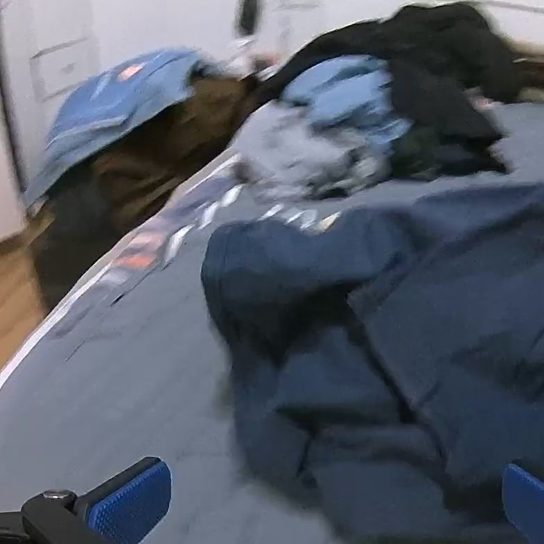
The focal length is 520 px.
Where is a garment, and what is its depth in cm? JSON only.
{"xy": [289, 158], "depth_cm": 79.2}
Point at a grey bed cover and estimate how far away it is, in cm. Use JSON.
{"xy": [127, 380], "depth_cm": 45.4}
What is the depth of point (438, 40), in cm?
142.6
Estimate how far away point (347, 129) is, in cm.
80.4
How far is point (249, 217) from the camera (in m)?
0.717
